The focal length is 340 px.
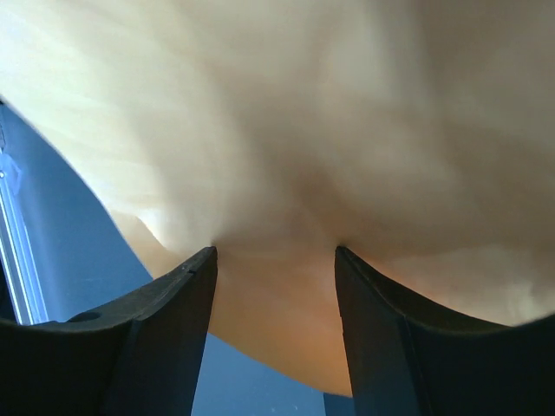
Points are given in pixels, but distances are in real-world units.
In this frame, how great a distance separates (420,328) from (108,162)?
0.496 feet

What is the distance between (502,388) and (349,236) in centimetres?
10.5

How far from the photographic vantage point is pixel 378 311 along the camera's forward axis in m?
0.085

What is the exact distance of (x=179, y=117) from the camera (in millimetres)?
146

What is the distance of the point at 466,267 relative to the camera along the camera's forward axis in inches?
5.31

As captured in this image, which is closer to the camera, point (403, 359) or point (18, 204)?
point (403, 359)

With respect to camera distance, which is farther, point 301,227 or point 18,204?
point 18,204

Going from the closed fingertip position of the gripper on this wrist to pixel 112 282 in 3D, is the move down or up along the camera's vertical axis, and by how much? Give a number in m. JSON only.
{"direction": "down", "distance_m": 0.059}

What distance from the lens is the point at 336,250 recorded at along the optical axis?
147mm

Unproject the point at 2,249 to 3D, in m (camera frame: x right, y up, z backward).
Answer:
(-0.378, -0.051, -0.462)

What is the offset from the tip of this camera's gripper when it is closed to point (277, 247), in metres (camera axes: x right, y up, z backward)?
(0.001, 0.003, -0.006)

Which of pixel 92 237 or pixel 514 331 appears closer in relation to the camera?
pixel 514 331

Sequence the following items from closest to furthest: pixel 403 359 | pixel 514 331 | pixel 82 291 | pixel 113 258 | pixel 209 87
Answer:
pixel 514 331 < pixel 403 359 < pixel 209 87 < pixel 113 258 < pixel 82 291

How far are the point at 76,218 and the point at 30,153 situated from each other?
0.099 m

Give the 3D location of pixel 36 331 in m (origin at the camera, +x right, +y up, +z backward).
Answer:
(-0.030, -0.015, -0.042)

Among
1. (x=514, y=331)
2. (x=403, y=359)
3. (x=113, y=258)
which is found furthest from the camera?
(x=113, y=258)

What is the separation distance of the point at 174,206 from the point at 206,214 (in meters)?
0.017

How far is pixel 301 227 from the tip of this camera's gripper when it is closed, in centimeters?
1.7

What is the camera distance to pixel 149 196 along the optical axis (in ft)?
0.530

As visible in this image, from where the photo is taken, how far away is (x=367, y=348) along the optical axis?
0.096 meters

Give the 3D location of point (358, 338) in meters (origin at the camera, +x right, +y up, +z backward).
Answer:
(0.025, -0.040, -0.106)

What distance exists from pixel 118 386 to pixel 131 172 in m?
0.117

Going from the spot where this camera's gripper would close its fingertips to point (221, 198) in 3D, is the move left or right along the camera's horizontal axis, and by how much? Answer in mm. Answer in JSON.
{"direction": "left", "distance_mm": 24}

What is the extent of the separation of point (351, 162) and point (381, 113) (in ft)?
0.070

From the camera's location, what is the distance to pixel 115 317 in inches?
2.86

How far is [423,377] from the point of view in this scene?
0.060 meters

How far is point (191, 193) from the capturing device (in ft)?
0.508
